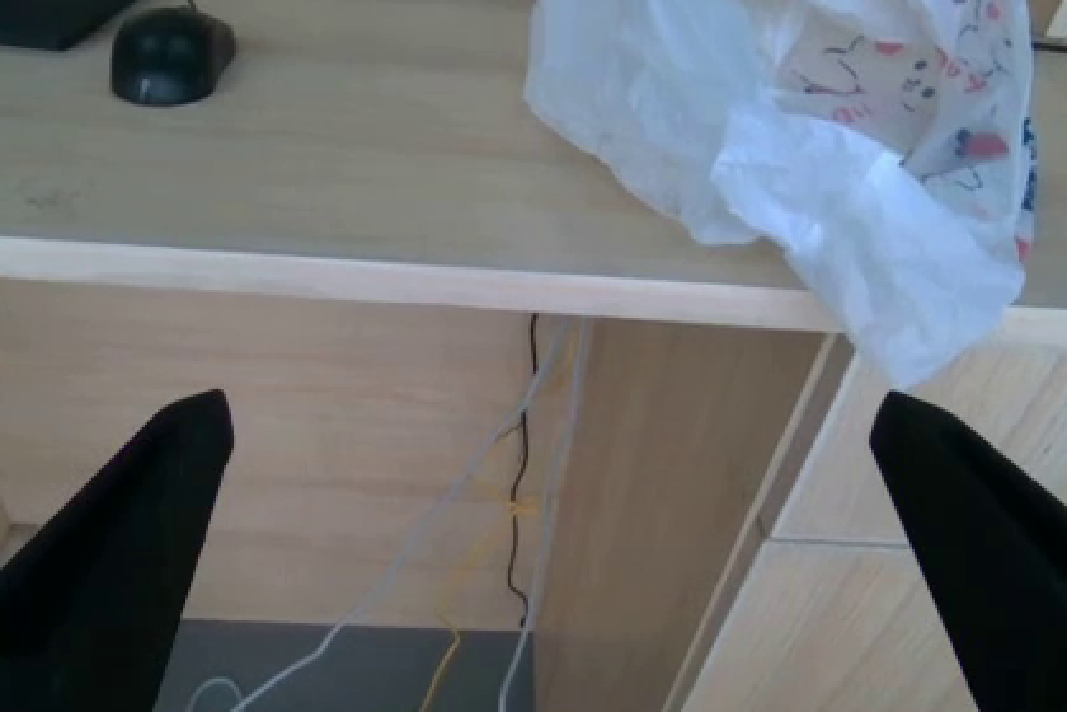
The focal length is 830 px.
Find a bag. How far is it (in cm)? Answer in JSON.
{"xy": [844, 158], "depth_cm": 26.0}
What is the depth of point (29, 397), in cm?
94.4
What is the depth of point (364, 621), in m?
1.245
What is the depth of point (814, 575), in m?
0.447
